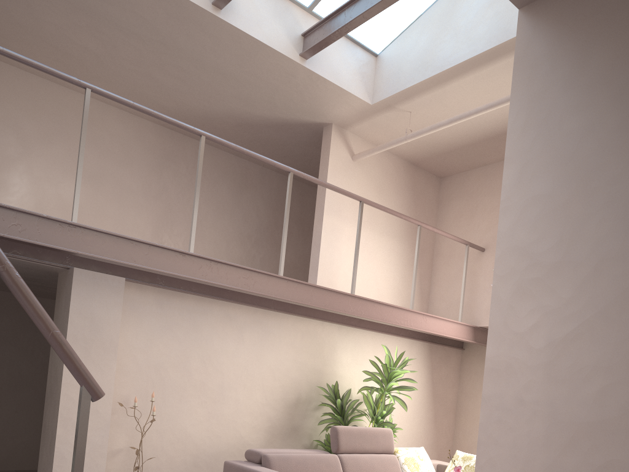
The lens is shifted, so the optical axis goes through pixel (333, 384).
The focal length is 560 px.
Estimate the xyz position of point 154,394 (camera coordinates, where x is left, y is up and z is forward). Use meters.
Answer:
(1.60, -0.08, 4.98)

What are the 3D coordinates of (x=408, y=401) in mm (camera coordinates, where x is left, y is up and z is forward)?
(-970, -216, 7158)

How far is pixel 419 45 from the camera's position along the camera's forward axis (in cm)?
531

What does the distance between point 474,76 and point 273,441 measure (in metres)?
3.98

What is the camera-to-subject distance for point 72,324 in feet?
14.2

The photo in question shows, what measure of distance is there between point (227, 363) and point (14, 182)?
9.76 feet

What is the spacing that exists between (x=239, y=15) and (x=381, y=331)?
3.47 meters

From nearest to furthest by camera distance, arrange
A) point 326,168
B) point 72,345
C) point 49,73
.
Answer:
point 49,73, point 72,345, point 326,168

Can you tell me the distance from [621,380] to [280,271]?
13.4 feet

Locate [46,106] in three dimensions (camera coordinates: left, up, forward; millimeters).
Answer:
(3051, 2963, 5920)

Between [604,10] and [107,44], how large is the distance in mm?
5325

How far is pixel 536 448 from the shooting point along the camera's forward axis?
1236 millimetres

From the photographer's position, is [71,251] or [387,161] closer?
[71,251]

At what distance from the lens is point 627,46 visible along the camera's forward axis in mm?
1158

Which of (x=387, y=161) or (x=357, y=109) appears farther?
(x=387, y=161)

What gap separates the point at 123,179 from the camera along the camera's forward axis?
648 centimetres

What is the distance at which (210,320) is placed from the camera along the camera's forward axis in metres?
5.30

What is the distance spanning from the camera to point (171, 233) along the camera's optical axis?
689 centimetres

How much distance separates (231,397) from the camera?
5486 millimetres

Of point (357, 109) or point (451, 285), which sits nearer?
point (357, 109)

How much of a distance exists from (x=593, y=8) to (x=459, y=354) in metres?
6.68

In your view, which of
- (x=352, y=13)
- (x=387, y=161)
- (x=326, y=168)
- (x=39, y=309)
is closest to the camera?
(x=39, y=309)

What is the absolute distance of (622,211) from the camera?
1.14m
